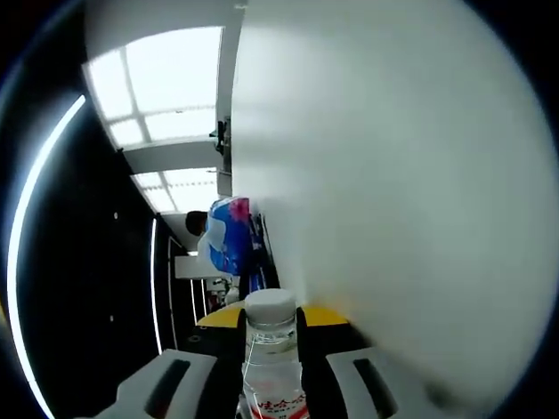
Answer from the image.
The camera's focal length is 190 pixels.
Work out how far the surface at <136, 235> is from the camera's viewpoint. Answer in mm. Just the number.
3579

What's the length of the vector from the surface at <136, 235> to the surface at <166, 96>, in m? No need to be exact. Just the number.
3.35

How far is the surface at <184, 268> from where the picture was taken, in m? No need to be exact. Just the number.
5.21

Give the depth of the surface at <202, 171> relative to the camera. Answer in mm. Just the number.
3778

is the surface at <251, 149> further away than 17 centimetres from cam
yes

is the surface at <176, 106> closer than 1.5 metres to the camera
no

